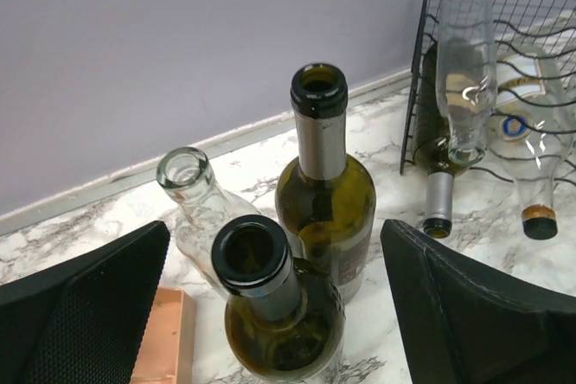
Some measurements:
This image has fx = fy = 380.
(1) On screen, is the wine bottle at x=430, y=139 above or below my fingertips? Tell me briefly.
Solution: In the image, the wine bottle at x=430, y=139 is above the fingertips.
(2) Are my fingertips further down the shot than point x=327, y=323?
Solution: No.
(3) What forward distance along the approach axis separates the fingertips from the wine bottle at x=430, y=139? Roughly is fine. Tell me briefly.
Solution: Roughly 0.23m.
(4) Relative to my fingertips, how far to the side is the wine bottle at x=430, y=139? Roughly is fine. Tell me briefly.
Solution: 0.17m right to line up with the wine bottle at x=430, y=139.
